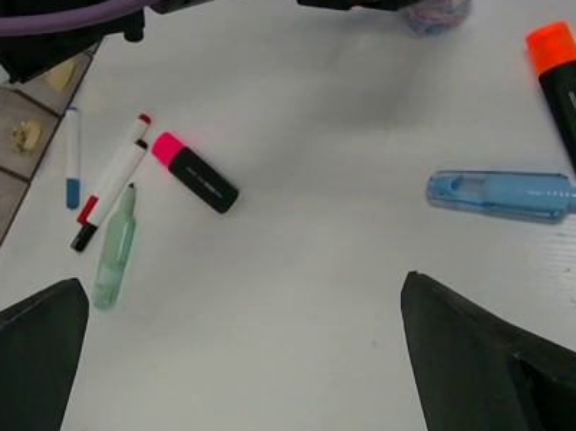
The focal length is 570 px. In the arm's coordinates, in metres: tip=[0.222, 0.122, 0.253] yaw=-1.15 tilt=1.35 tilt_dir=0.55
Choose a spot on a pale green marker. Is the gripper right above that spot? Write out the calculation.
Pale green marker: pixel (121, 226)
Spot straight below the gripper: (461, 395)
Error right in the picture ≈ -0.267 m
Error up in the picture ≈ 0.165 m
Picture right, in the arm's axes = (cos(yaw), sin(yaw)) = (cos(-1.15), sin(-1.15)) = (0.408, -0.913)
Picture up, in the arm's axes = (-sin(yaw), cos(yaw)) = (0.913, 0.408)
Move = error right * picture right + error up * picture up = -0.267 * (0.408, -0.913) + 0.165 * (0.913, 0.408) = (0.042, 0.311) m
New position = tip + move = (0.222, 0.122) + (0.042, 0.311) = (0.264, 0.433) m
Length of the move = sqrt(0.042^2 + 0.311^2) = 0.314 m
Lined up (within 0.02 m)? 0.314 >= 0.02, so no
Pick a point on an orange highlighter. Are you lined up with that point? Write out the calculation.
Orange highlighter: pixel (565, 78)
Spot straight below the gripper: (461, 395)
Error right in the picture ≈ 0.097 m
Error up in the picture ≈ 0.175 m
Picture right, in the arm's axes = (cos(yaw), sin(yaw)) = (cos(-1.15), sin(-1.15)) = (0.408, -0.913)
Picture up, in the arm's axes = (-sin(yaw), cos(yaw)) = (0.913, 0.408)
Move = error right * picture right + error up * picture up = 0.097 * (0.408, -0.913) + 0.175 * (0.913, 0.408) = (0.199, -0.017) m
New position = tip + move = (0.222, 0.122) + (0.199, -0.017) = (0.421, 0.105) m
Length of the move = sqrt(0.199^2 + (-0.017)^2) = 0.200 m
Lined up (within 0.02 m)? 0.200 >= 0.02, so no
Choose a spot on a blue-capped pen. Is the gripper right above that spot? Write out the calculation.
Blue-capped pen: pixel (536, 196)
Spot straight below the gripper: (461, 395)
Error right in the picture ≈ 0.065 m
Error up in the picture ≈ 0.106 m
Picture right, in the arm's axes = (cos(yaw), sin(yaw)) = (cos(-1.15), sin(-1.15)) = (0.408, -0.913)
Picture up, in the arm's axes = (-sin(yaw), cos(yaw)) = (0.913, 0.408)
Move = error right * picture right + error up * picture up = 0.065 * (0.408, -0.913) + 0.106 * (0.913, 0.408) = (0.123, -0.016) m
New position = tip + move = (0.222, 0.122) + (0.123, -0.016) = (0.345, 0.106) m
Length of the move = sqrt(0.123^2 + (-0.016)^2) = 0.124 m
Lined up (within 0.02 m)? 0.124 >= 0.02, so no
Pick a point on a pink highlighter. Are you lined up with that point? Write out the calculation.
Pink highlighter: pixel (188, 167)
Spot straight below the gripper: (461, 395)
Error right in the picture ≈ -0.189 m
Error up in the picture ≈ 0.200 m
Picture right, in the arm's axes = (cos(yaw), sin(yaw)) = (cos(-1.15), sin(-1.15)) = (0.408, -0.913)
Picture up, in the arm's axes = (-sin(yaw), cos(yaw)) = (0.913, 0.408)
Move = error right * picture right + error up * picture up = -0.189 * (0.408, -0.913) + 0.200 * (0.913, 0.408) = (0.105, 0.254) m
New position = tip + move = (0.222, 0.122) + (0.105, 0.254) = (0.327, 0.376) m
Length of the move = sqrt(0.105^2 + 0.254^2) = 0.275 m
Lined up (within 0.02 m)? 0.275 >= 0.02, so no
